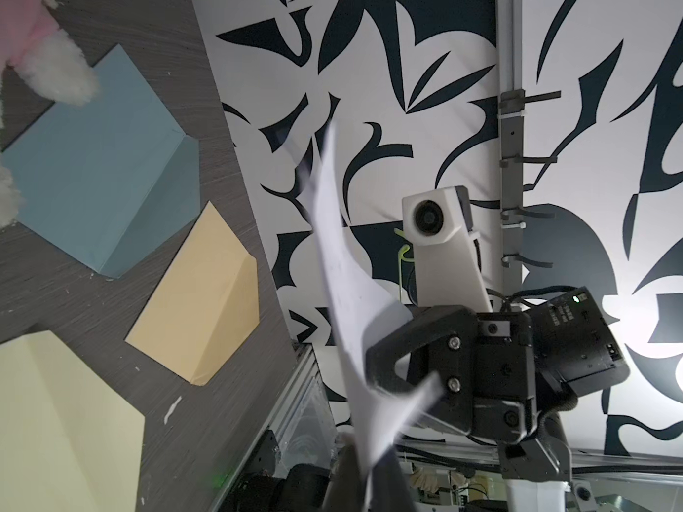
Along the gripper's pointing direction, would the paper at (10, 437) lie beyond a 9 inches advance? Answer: nope
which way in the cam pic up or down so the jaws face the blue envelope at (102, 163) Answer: It's up.
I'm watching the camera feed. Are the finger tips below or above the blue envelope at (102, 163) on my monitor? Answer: The finger tips appear below the blue envelope at (102, 163) in the photo.
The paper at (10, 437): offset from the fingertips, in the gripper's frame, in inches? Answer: It's 11.2 inches to the left, 5.5 inches down and 4.7 inches forward.
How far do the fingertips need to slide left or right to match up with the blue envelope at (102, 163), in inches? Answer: Close to 10.7 inches to the left.
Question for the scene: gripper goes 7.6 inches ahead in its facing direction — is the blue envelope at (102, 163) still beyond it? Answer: yep
